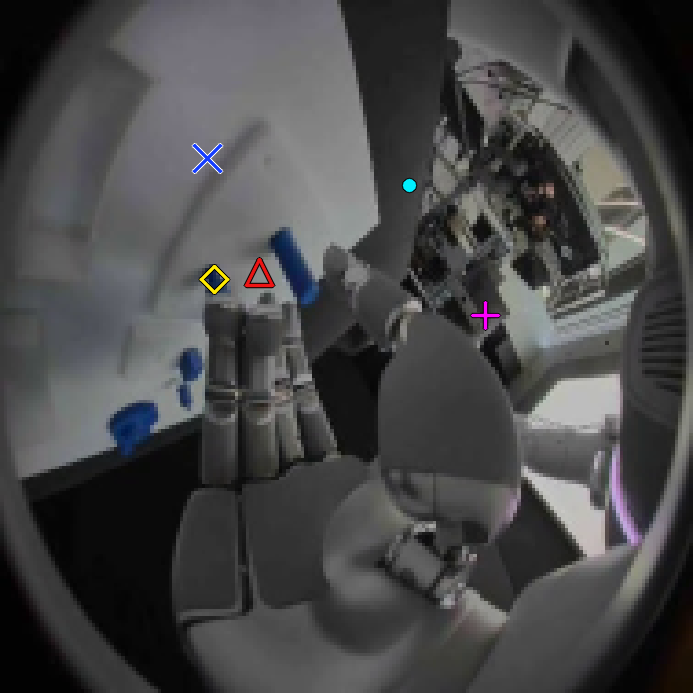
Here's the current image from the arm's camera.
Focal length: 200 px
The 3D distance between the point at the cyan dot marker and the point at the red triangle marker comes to 167 mm.
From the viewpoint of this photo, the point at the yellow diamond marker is 94 mm away.
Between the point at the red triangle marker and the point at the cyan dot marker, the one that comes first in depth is the point at the red triangle marker.
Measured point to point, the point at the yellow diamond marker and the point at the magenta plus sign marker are 1386 mm apart.
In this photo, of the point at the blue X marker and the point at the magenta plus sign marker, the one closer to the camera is the point at the blue X marker.
